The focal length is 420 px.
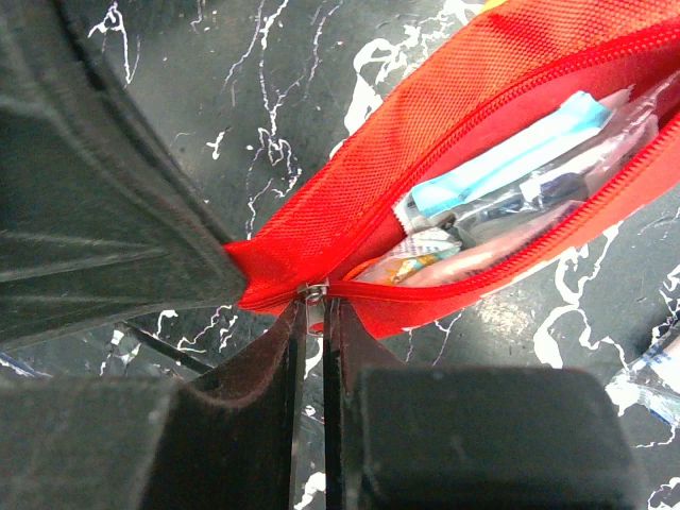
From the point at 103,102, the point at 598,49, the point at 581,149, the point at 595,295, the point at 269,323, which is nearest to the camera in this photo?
the point at 103,102

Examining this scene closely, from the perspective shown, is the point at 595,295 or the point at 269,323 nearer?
the point at 595,295

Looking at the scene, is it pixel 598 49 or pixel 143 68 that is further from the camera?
pixel 143 68

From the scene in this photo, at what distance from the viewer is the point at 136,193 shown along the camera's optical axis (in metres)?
0.090

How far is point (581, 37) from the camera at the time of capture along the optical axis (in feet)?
0.390

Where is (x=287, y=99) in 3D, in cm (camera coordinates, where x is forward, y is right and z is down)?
(22.3, -2.9, -8.5)

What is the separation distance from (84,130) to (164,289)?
0.186 feet

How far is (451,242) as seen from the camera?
6.13 inches

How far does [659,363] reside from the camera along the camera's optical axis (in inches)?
7.97

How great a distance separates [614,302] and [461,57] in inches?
6.41

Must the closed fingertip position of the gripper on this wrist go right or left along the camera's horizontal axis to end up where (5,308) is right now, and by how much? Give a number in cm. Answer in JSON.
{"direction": "left", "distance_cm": 7.3}

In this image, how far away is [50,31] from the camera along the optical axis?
0.066 m

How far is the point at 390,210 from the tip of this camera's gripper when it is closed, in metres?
0.043

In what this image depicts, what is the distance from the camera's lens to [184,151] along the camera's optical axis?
0.240 metres

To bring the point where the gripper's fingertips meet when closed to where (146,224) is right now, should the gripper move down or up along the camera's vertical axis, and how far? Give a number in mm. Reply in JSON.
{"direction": "up", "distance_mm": 25}

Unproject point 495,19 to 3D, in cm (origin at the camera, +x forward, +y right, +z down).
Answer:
(12.0, 4.5, -6.9)

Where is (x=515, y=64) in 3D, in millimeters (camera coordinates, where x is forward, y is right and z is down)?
(124, 52, -58)

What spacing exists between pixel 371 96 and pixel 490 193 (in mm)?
95

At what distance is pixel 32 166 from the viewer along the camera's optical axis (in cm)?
8.0

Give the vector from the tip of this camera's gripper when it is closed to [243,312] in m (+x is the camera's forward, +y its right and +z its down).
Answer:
(0.105, -0.051, 0.016)

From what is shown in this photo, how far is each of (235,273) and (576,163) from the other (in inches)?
4.72

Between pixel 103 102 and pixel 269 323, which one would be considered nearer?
pixel 103 102

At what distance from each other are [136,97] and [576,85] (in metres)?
0.223

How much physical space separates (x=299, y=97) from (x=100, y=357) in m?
0.219

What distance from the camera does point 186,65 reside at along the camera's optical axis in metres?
0.229

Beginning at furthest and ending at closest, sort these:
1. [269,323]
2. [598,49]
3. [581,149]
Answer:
1. [269,323]
2. [581,149]
3. [598,49]

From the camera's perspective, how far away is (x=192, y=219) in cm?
10.9
